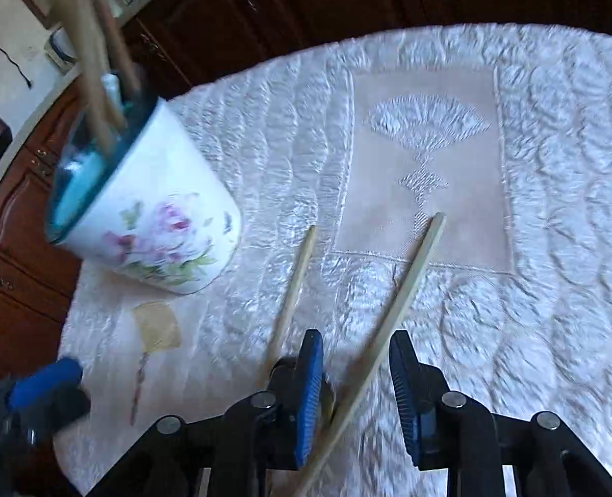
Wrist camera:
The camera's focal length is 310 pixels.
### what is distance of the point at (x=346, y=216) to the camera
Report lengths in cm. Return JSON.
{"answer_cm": 18.6}

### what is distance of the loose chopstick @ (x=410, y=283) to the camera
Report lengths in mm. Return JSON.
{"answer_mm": 150}

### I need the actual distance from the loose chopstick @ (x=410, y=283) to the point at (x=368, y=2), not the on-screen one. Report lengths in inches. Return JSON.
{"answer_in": 29.5}

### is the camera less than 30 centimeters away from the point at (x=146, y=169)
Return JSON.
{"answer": true}

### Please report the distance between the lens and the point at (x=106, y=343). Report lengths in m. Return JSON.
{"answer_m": 0.248}

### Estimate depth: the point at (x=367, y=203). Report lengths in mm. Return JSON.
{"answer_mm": 182}

